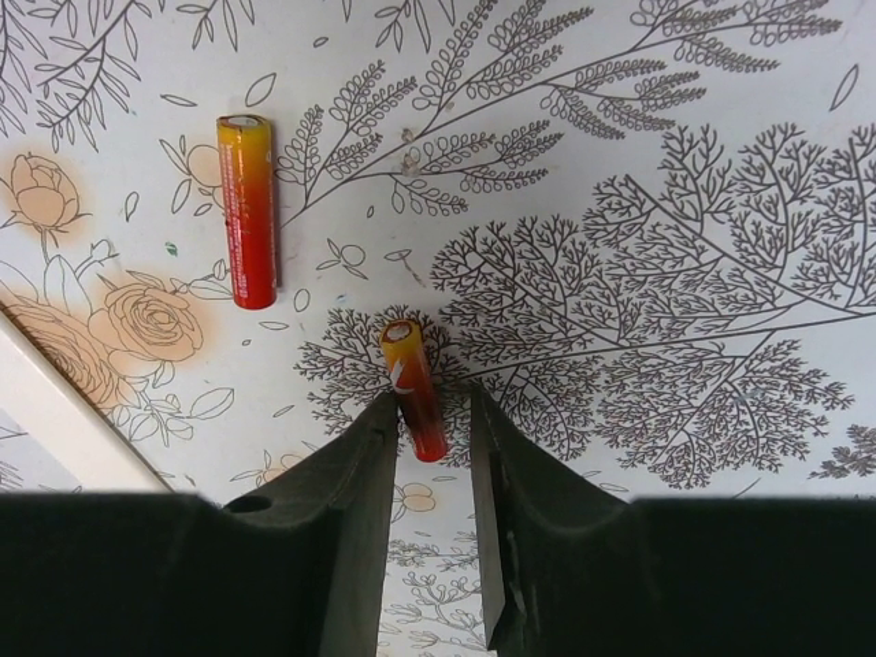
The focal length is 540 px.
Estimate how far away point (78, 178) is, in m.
0.12
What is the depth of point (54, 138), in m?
0.12
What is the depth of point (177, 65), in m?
0.11
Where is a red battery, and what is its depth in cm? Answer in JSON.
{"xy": [244, 136], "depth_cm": 10.4}
